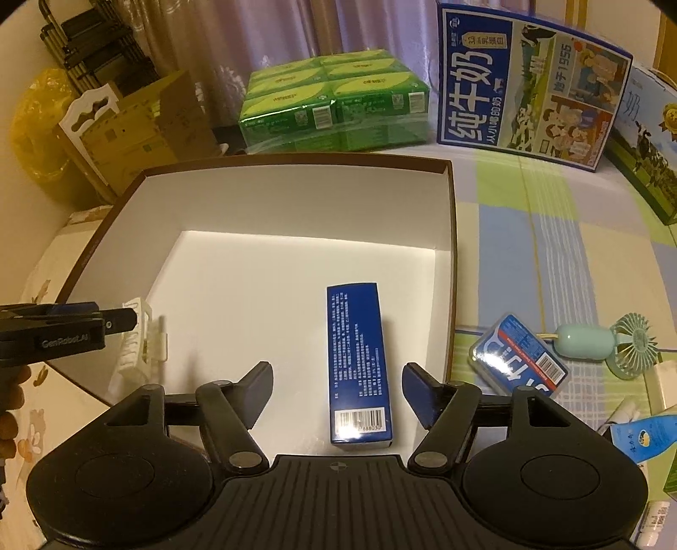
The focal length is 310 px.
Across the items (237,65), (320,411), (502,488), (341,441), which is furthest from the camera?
(237,65)

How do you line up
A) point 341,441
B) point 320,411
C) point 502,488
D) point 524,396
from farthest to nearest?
point 320,411 → point 341,441 → point 524,396 → point 502,488

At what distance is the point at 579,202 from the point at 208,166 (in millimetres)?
484

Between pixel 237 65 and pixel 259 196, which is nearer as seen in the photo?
pixel 259 196

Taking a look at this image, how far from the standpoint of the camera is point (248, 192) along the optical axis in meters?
0.316

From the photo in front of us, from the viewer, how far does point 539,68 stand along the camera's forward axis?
0.271 meters

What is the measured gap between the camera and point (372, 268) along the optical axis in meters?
0.330

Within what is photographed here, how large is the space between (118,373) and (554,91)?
0.626 meters

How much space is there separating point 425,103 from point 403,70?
3.66 inches

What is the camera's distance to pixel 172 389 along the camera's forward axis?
0.288 metres

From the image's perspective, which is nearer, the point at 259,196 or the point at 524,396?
the point at 524,396

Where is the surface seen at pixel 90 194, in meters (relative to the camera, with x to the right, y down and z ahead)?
(-1.115, -0.444, 1.053)

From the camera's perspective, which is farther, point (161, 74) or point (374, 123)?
point (161, 74)

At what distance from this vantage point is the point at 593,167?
0.360 meters

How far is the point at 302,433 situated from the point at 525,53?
1.652 ft

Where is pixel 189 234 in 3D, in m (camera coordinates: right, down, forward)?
(-0.204, -0.081, 0.399)

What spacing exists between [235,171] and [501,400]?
30.4 centimetres

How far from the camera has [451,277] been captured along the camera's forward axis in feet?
0.595

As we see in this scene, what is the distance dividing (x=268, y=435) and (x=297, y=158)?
0.250 m

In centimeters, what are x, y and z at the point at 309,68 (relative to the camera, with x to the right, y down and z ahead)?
(-4.9, -39.0, 44.9)

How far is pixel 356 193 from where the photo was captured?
29.0 centimetres

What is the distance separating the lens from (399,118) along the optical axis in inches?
15.40

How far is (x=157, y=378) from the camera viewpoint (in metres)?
0.295
